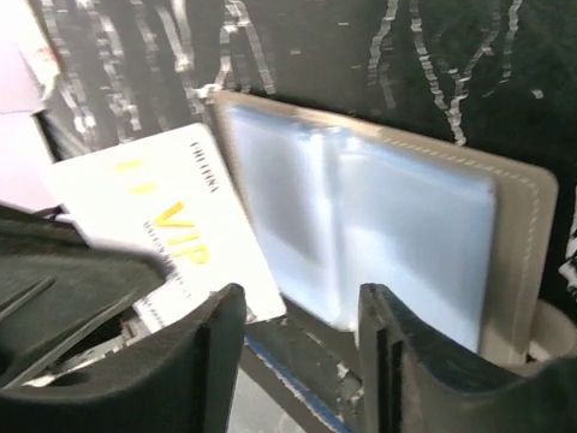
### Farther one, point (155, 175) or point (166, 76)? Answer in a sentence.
Ranking point (155, 175) and point (166, 76) by depth, the farther comes out as point (166, 76).

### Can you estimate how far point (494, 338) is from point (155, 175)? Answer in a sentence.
The Euclidean distance from point (155, 175) to point (494, 338) measures 117 mm.

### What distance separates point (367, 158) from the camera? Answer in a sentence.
The camera's distance to point (367, 158) comes out to 153 mm.

